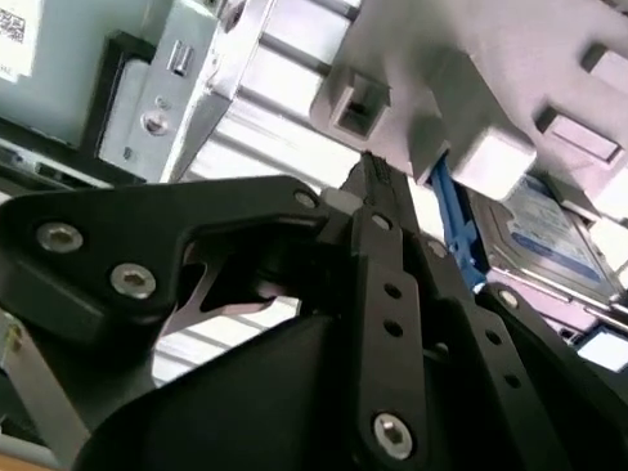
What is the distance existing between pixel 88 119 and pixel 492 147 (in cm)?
15.6

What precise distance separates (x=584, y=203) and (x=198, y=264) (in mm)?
315

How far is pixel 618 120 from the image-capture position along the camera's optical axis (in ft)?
1.07

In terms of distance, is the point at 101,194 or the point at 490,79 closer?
the point at 101,194

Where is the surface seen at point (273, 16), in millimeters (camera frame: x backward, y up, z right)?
(-319, 139, -25)

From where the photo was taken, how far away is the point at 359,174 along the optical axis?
0.16m

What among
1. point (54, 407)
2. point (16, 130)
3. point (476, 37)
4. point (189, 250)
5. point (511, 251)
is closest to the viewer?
point (54, 407)

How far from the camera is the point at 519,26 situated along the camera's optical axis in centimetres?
30.2

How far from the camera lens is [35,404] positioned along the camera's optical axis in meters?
0.08

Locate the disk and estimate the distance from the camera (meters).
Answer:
(547, 238), 0.276 meters

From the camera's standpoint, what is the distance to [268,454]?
6.5cm

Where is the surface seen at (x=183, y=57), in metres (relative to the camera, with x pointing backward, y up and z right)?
(-0.170, 0.060, -0.043)

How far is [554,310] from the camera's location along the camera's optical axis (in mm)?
238

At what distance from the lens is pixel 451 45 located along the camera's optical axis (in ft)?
1.03

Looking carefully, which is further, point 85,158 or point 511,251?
point 511,251

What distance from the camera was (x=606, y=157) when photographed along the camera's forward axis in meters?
0.34

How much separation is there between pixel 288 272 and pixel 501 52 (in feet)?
0.86

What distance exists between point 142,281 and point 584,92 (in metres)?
0.33
